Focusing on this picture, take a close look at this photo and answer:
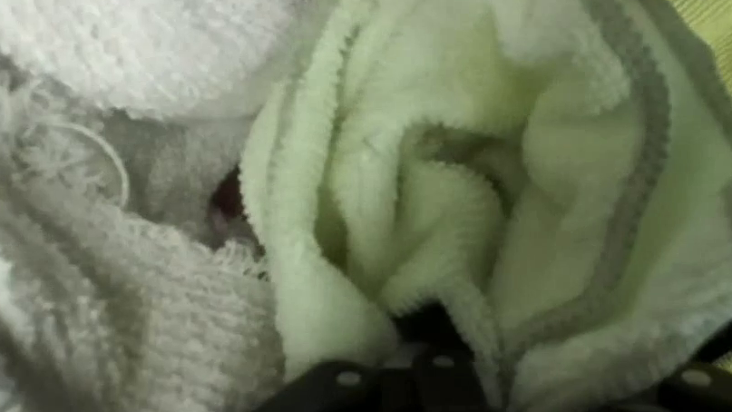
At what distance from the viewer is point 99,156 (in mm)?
136

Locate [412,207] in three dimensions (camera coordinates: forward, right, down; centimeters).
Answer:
(14.3, 1.0, 0.0)

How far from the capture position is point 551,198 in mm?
134

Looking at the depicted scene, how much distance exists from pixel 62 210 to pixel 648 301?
112mm

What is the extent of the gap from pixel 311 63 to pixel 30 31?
0.169ft

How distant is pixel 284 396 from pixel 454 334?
42 mm

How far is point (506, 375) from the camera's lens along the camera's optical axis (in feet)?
0.411

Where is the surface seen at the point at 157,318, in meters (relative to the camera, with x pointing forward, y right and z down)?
(0.138, -0.044, 0.024)

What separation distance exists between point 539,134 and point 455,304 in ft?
0.123

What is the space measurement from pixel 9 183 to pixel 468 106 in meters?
0.091

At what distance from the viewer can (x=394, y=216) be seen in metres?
0.144

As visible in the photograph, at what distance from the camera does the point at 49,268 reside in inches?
4.80

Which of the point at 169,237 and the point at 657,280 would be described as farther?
the point at 169,237

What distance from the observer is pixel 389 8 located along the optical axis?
0.452ft

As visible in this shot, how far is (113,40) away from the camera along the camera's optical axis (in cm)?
12.4

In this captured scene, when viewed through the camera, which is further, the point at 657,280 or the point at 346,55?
the point at 346,55

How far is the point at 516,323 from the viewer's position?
12.8cm

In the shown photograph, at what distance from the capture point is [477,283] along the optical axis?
135 mm

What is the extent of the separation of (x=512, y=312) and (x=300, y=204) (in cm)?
4.7

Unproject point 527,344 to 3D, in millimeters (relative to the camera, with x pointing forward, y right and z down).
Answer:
(125, 31, 26)
